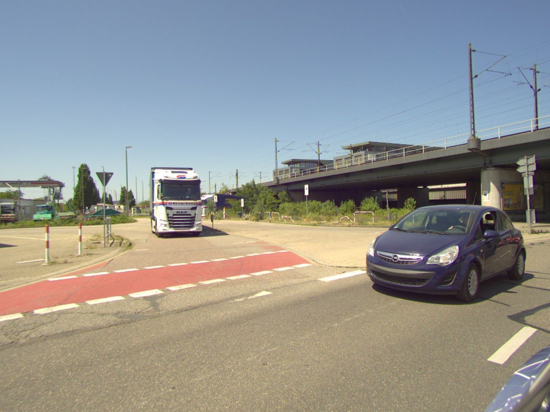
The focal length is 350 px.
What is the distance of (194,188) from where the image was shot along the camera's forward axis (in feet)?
68.0

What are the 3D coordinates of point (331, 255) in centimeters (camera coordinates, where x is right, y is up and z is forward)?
(168, -143, 1067)

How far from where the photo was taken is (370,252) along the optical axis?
635 cm

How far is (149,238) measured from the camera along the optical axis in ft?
58.8

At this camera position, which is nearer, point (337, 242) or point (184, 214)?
point (337, 242)

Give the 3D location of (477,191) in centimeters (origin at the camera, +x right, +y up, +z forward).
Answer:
(3048, 220, 5514)

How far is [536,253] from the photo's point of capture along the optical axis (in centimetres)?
1082

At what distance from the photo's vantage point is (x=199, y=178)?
19.7 meters

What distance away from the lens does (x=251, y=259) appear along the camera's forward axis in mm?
9740

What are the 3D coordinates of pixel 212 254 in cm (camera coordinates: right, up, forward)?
(-205, -151, 1115)

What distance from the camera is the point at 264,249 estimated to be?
12.2m

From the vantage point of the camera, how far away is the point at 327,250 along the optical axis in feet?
38.6

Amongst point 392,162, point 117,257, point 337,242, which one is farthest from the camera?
point 392,162

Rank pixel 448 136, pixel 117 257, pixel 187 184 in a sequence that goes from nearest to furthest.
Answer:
pixel 117 257
pixel 187 184
pixel 448 136

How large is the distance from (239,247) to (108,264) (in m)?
5.38

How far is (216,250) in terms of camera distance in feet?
40.1

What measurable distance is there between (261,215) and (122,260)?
2879cm

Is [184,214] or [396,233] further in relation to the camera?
[184,214]

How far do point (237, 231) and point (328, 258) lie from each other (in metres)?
13.4

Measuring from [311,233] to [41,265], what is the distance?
14.3 metres

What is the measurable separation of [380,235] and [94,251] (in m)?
9.89

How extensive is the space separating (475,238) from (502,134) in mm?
29132

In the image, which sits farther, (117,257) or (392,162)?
(392,162)
